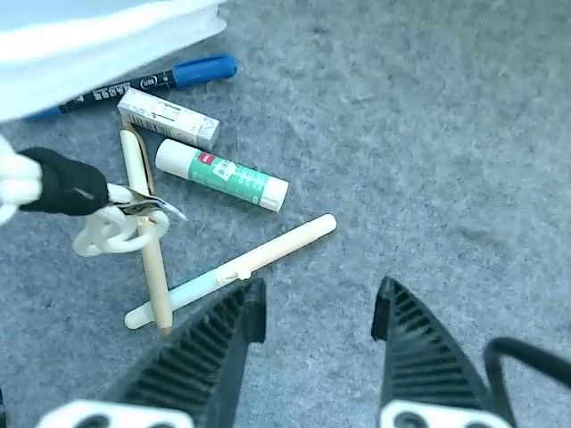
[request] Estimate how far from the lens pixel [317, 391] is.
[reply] 24.5 centimeters, roughly.
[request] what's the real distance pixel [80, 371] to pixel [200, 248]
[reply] It's about 10.2 centimeters.
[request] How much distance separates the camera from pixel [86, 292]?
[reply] The camera is 25.0 centimeters from pixel [86, 292].
